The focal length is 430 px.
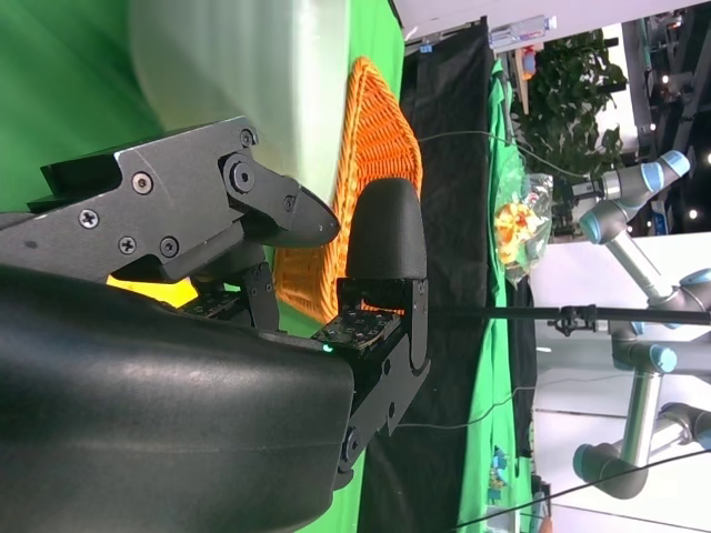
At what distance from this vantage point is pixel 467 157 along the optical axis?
107.7 centimetres

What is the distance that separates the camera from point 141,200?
0.088 metres

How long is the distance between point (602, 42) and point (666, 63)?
1.246 metres

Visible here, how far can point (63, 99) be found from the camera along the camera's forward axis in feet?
0.795

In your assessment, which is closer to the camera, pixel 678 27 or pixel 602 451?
pixel 602 451

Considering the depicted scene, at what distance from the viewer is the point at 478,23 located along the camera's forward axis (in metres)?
1.205

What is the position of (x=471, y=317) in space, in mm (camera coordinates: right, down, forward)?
(237, 110, 924)

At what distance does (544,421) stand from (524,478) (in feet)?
1.838

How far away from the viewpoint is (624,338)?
51.88 inches

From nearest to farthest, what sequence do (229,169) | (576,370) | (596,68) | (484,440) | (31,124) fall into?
(229,169)
(31,124)
(484,440)
(576,370)
(596,68)

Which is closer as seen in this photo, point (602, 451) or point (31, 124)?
point (31, 124)

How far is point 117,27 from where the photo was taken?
0.276m

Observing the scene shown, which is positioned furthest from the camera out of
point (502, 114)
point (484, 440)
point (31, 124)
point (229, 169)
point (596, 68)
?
point (596, 68)

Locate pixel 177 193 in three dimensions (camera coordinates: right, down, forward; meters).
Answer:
(-0.041, -0.016, 0.096)

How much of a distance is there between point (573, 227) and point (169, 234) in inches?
72.88

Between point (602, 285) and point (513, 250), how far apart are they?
1093mm

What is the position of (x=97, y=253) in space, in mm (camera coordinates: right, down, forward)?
(-50, -2, 80)

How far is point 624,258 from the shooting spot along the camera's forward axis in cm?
155.4

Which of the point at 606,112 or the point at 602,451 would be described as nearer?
the point at 602,451

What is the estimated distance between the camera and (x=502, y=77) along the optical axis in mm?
1222

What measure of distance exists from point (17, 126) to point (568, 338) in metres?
1.608

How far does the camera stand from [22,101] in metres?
0.223

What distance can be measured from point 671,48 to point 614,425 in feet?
17.194
